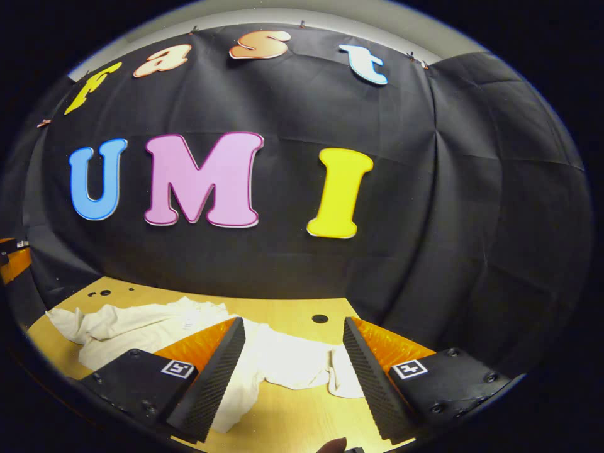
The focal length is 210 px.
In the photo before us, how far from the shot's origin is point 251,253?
630 millimetres

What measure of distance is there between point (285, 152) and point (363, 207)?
0.320 meters

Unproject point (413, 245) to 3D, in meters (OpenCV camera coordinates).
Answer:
(0.416, 0.078, 0.676)

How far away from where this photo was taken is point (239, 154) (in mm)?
518

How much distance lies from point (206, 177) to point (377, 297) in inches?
30.88

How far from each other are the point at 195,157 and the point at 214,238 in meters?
0.286

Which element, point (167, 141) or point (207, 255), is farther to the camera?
point (207, 255)

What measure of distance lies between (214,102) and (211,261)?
1.899ft

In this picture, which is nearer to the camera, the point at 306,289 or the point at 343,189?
the point at 343,189

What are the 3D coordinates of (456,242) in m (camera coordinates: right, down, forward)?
(0.527, 0.056, 0.542)

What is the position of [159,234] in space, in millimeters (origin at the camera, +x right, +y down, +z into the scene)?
(-460, 28, 540)

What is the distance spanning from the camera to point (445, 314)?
518mm

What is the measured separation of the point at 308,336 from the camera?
0.498 meters

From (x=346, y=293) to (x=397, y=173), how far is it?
55.2cm

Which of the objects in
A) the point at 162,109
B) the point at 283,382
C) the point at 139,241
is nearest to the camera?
the point at 283,382

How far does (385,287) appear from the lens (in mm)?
723

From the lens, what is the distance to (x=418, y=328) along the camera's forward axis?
583mm

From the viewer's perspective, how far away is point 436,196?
61.7 cm

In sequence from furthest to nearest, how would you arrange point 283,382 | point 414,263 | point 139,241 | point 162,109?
point 414,263
point 139,241
point 162,109
point 283,382

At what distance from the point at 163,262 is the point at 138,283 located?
8.16 inches

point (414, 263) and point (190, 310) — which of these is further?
point (414, 263)

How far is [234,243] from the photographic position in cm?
60.7

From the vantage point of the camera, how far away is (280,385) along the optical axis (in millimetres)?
303
